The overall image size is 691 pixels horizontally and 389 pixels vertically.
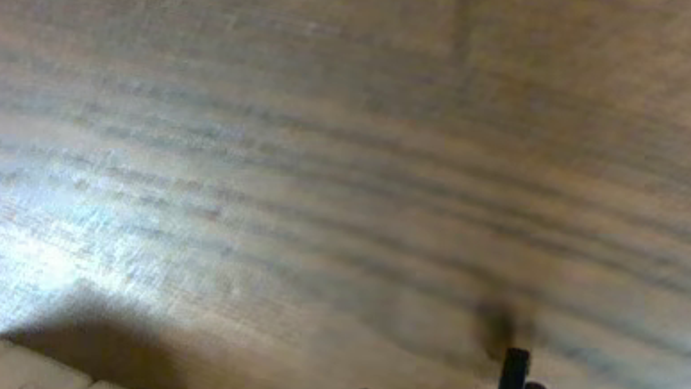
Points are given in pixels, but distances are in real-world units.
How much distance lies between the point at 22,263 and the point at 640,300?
130 mm

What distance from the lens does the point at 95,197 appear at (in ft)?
0.41

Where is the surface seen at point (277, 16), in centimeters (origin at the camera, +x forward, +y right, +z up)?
(10.1, -1.1, 3.0)

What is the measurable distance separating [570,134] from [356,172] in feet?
0.12

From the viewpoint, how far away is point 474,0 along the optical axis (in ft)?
0.29

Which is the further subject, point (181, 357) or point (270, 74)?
point (181, 357)

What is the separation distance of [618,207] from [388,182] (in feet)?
0.13

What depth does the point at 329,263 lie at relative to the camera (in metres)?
0.11

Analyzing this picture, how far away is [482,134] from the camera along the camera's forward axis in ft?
0.31

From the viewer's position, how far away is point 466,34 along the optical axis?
9.1 cm

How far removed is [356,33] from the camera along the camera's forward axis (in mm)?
97

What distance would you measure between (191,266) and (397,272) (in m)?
0.04

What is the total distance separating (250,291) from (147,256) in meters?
0.02

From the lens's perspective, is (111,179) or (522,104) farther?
(111,179)

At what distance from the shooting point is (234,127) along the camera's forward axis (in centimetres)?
11.0

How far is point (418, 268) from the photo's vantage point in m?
0.10

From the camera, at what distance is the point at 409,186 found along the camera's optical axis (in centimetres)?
10.0

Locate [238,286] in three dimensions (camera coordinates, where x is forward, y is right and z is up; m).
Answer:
(0.118, -0.021, -0.018)

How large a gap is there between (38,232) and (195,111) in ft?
0.17

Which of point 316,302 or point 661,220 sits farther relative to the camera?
point 316,302

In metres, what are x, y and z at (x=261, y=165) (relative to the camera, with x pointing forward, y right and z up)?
(0.110, -0.015, 0.005)
